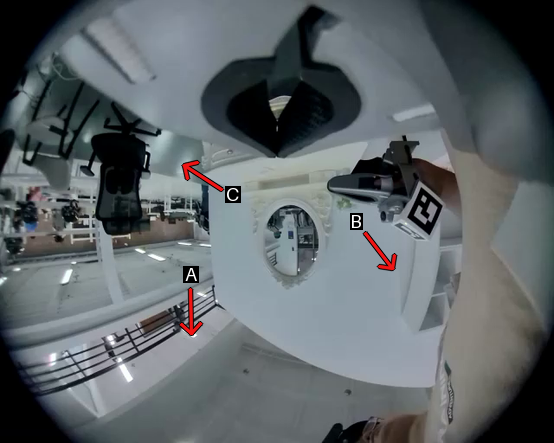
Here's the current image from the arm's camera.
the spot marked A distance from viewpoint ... 3.6m
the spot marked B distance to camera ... 0.8m
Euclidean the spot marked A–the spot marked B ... 6.4m
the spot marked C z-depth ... 2.1m
